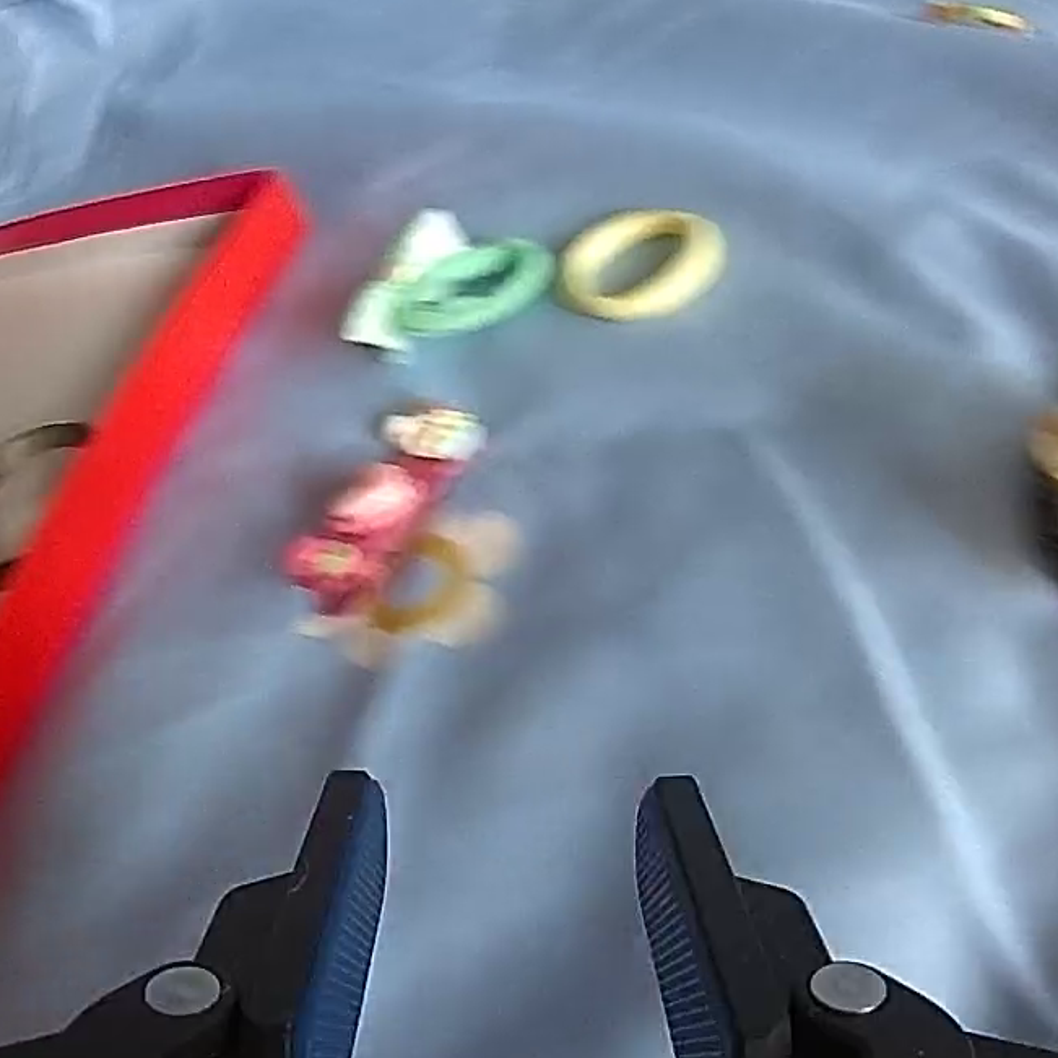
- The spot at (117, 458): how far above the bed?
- 1.8 centimeters.
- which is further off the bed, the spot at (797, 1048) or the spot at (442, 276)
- The spot at (797, 1048).
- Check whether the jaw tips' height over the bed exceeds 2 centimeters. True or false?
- True.
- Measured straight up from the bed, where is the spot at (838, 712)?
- 0.0 centimeters.
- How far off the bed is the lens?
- 15.1 centimeters.
